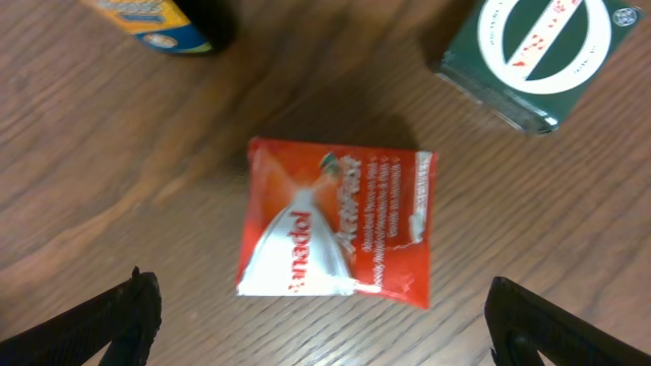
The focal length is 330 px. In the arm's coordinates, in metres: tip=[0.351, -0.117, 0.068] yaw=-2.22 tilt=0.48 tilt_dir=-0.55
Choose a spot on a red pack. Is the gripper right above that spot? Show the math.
Red pack: pixel (338, 224)
Spot straight below the gripper: (328, 269)
Gap right in the image ~ 0.004 m
Gap up in the image ~ 0.019 m
Image right, in the arm's axes = (cos(yaw), sin(yaw)) = (cos(-2.22), sin(-2.22)) = (-0.605, -0.797)
Image up, in the arm's axes = (-sin(yaw), cos(yaw)) = (0.797, -0.605)
Move = gap right * image right + gap up * image up = 0.004 * (-0.605, -0.797) + 0.019 * (0.797, -0.605) = (0.013, -0.015) m
New position = tip + move = (0.351, -0.117) + (0.013, -0.015) = (0.364, -0.132) m
Length of the move = sqrt(0.013**2 + (-0.015)**2) = 0.01985 m
Lined up (within 0.02 m)? 0.01985 < 0.02, so yes
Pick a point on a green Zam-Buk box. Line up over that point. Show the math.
Green Zam-Buk box: pixel (532, 47)
Spot straight below the gripper: (328, 269)
Gap right in the image ~ 0.088 m
Gap up in the image ~ 0.097 m
Image right, in the arm's axes = (cos(yaw), sin(yaw)) = (cos(-2.22), sin(-2.22)) = (-0.605, -0.797)
Image up, in the arm's axes = (-sin(yaw), cos(yaw)) = (0.797, -0.605)
Move = gap right * image right + gap up * image up = 0.088 * (-0.605, -0.797) + 0.097 * (0.797, -0.605) = (0.024, -0.129) m
New position = tip + move = (0.351, -0.117) + (0.024, -0.129) = (0.375, -0.246) m
Length of the move = sqrt(0.024**2 + (-0.129)**2) = 0.131 m
Lined up to begin with (within 0.02 m)? 0.131 >= 0.02, so no
